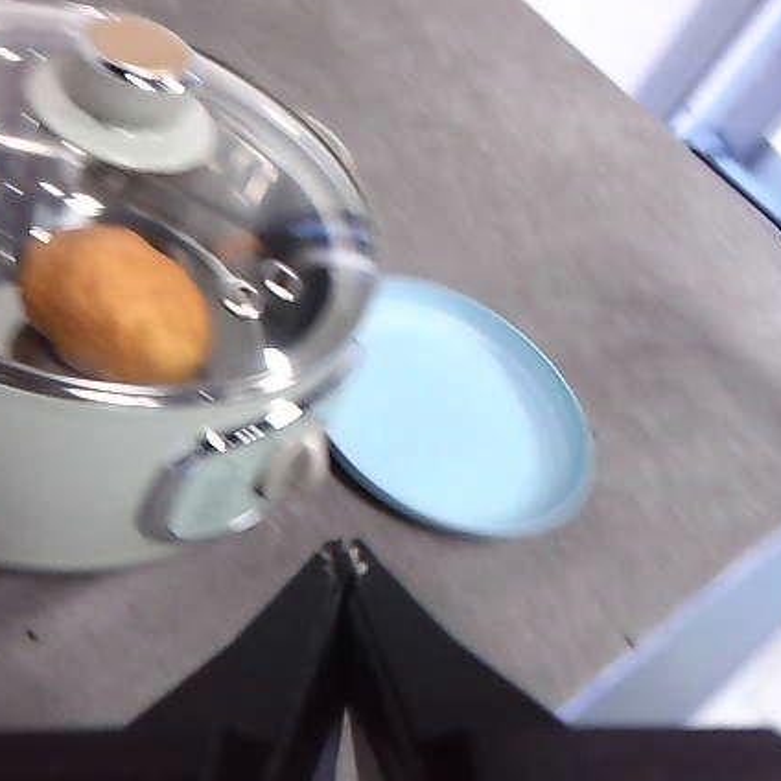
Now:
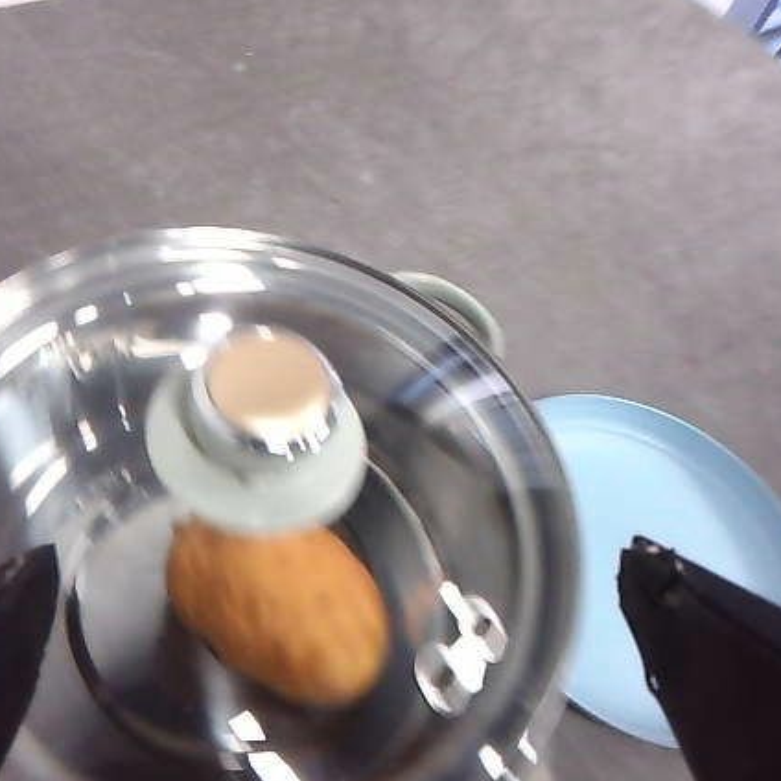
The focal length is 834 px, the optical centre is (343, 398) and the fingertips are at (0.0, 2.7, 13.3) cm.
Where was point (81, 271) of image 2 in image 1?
[9, 6]
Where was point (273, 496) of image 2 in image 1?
[128, 143]
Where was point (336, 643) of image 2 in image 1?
[162, 326]
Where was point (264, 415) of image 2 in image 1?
[132, 64]
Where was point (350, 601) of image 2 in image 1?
[181, 302]
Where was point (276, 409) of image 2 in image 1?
[142, 65]
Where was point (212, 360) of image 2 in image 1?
[98, 23]
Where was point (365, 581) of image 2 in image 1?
[196, 295]
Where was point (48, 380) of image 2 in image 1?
out of view
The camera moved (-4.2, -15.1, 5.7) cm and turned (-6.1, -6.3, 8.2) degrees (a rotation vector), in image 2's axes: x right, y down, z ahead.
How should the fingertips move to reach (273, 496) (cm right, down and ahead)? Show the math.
In image 1: (128, 143)
Lens distortion: small
Corrected for the turn = (128, 143) rotated by (6.1, 6.3, -8.2) degrees = (177, 78)
Disparity in y = 78 - 496 = -418 px
Pixels from centre = 78 - 398 = -320 px
Depth = (focal length · move down - pixels from centre · move ahead) / disparity = (834 · (-15.1) - (-320) · 5.7) / (-418) = (-12593.4 - (-1824)) / (-418) = -10769.4 / (-418) = 25.8 cm
Right of the camera = (x - centre x) · depth / focal length = (273 - 343) · 25.8 / 834 = -2.2 cm
Down from the camera = (y - centre y) · depth / focal length = (496 - 398) · 25.8 / 834 = 3.0 cm
Offset = (right, down, depth) - fingertips = (-2.2, 3.0, 25.8) - (0.0, 2.7, 13.3) = (-2.2, 0.3, 12.5) cm
Is that point where the fingertips would close? no
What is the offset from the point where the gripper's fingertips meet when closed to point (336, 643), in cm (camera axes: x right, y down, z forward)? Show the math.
In image 1: (162, 326)
Lens distortion: small
Corrected for the turn = (162, 326) rotated by (6.1, 6.3, -8.2) degrees = (240, 258)
Disparity in y = 258 - 643 = -385 px
Pixels from centre = 258 - 398 = -140 px
Depth = (focal length · move down - pixels from centre · move ahead) / disparity = (834 · (-15.1) - (-140) · 5.7) / (-385) = (-12593.4 - (-798)) / (-385) = -11795.4 / (-385) = 30.6 cm
Right of the camera = (x - centre x) · depth / focal length = (336 - 343) · 30.6 / 834 = -0.3 cm
Down from the camera = (y - centre y) · depth / focal length = (643 - 398) · 30.6 / 834 = 9.0 cm
Offset = (right, down, depth) - fingertips = (-0.3, 9.0, 30.6) - (0.0, 2.7, 13.3) = (-0.3, 6.3, 17.3) cm
Is that point where the fingertips would close? no
